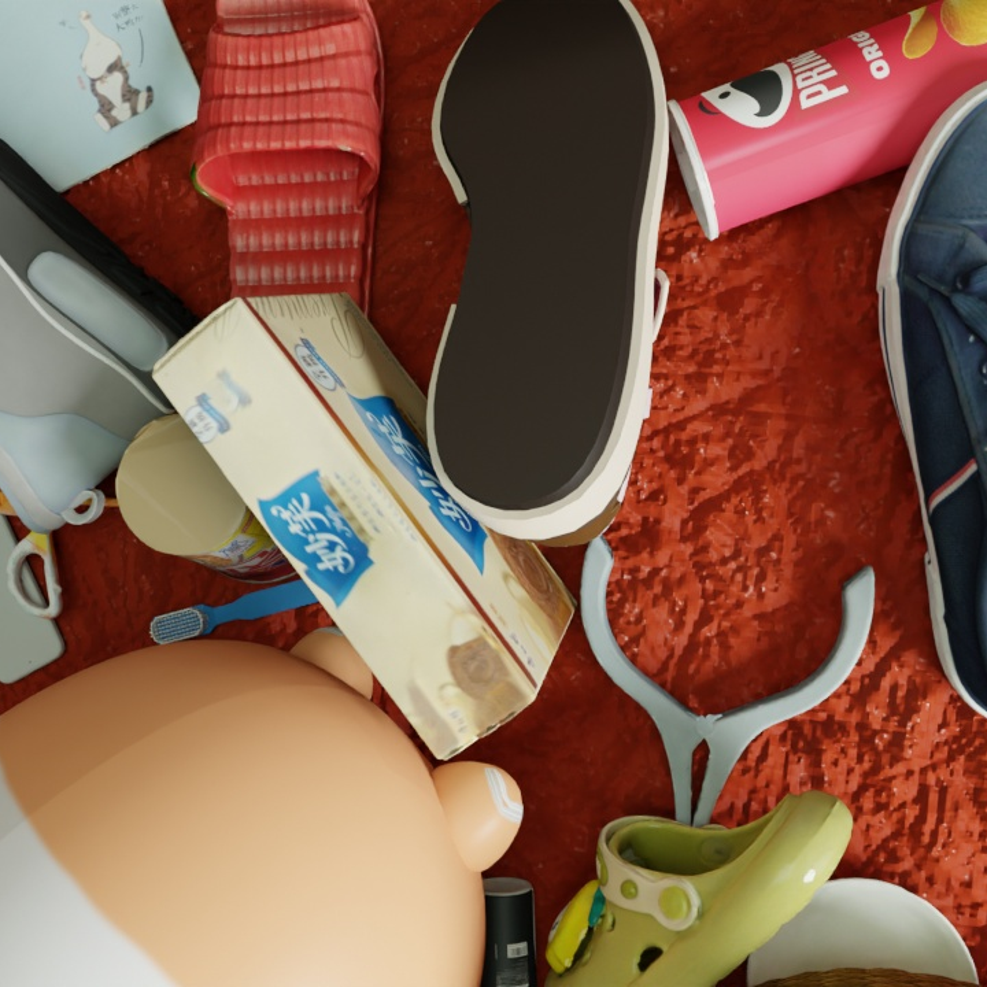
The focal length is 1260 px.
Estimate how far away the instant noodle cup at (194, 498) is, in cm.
64.0
